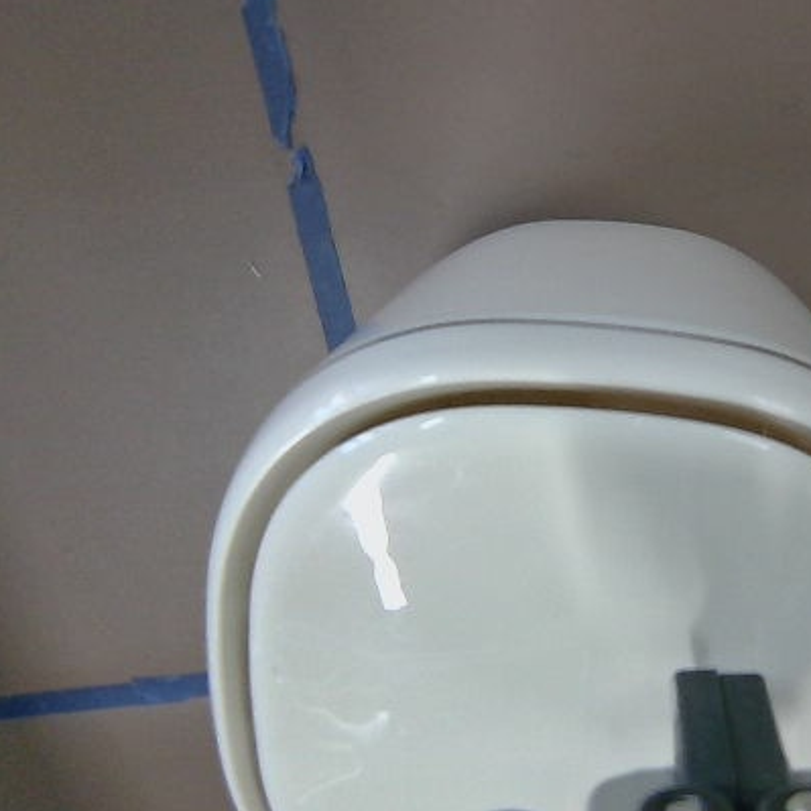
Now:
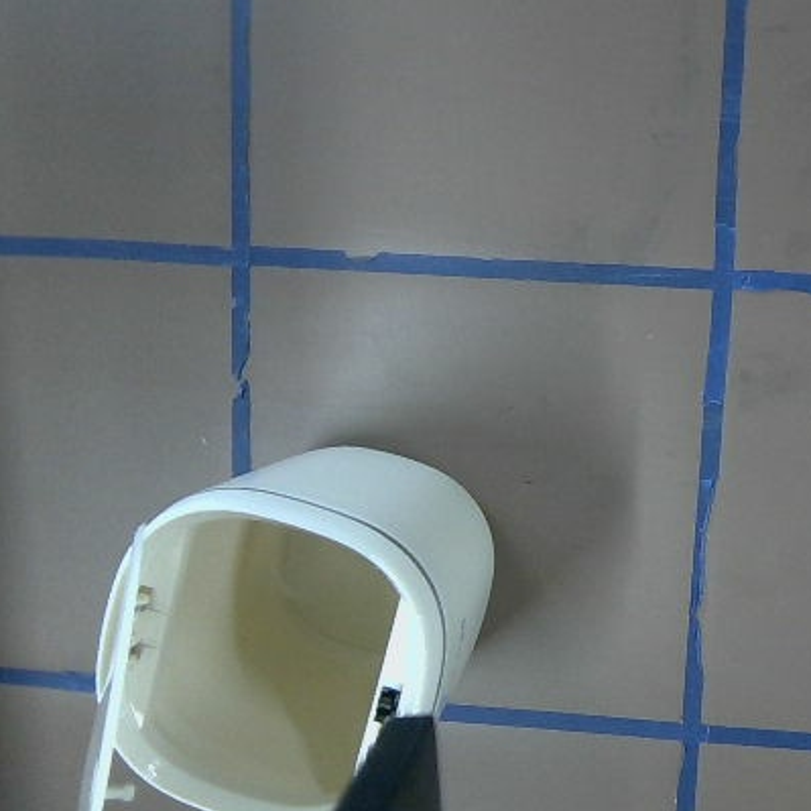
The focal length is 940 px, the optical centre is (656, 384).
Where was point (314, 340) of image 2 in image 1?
[411, 41]
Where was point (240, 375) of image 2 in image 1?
[291, 137]
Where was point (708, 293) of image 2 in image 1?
out of view
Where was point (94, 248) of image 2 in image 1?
out of view
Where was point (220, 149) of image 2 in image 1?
out of view
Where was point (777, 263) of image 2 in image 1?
out of view
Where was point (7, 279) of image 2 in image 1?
out of view
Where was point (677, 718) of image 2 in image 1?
out of view
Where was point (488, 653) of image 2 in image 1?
hidden
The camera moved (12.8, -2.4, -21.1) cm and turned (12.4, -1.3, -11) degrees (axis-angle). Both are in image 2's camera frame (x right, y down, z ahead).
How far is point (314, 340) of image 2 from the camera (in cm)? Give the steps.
Same point in image 1: (411, 41)
Lens distortion: small
Corrected for the turn = (411, 41) rotated by (-12.4, 1.3, 11) degrees = (493, 223)
Parallax in x = 493 - 314 = 179 px
Pixels from centre = 493 - 656 = -163 px
Depth = (focal length * move right - pixels from centre * move ahead) / parallax = (940 * 12.8 - (-163) * (-21.1)) / 179 = (12032 - 3439.3) / 179 = 8592.7 / 179 = 48.0 cm
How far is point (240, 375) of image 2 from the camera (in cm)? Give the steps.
Same point in image 1: (291, 137)
Lens distortion: small
Corrected for the turn = (291, 137) rotated by (-12.4, 1.3, 11) degrees = (361, 286)
Parallax in x = 361 - 240 = 121 px
Pixels from centre = 361 - 656 = -295 px
Depth = (focal length * move right - pixels from centre * move ahead) / parallax = (940 * 12.8 - (-295) * (-21.1)) / 121 = (12032 - 6224.5) / 121 = 5807.5 / 121 = 48.0 cm
